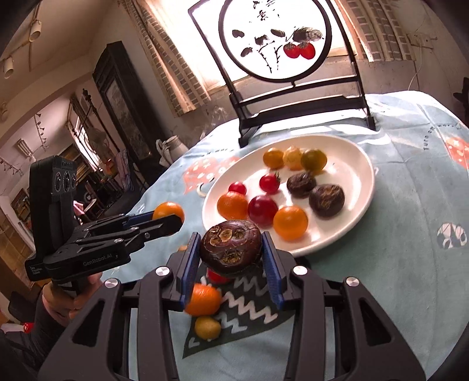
The breadth of the dark brown fruit at (231, 249) is about 4.0 cm.
As for the small yellow fruit at (207, 327) and the dark brown fruit at (231, 249), the farther away is the small yellow fruit.
In the real scene, the small yellow fruit at (207, 327) and the dark brown fruit at (231, 249) are separated by 10.6 cm, point to point.
